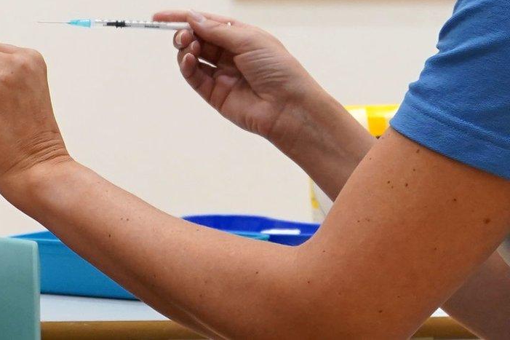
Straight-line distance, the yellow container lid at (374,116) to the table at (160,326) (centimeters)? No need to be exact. 50 cm
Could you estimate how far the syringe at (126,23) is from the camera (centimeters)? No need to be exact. 115 cm
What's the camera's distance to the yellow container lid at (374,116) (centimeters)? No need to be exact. 159 cm
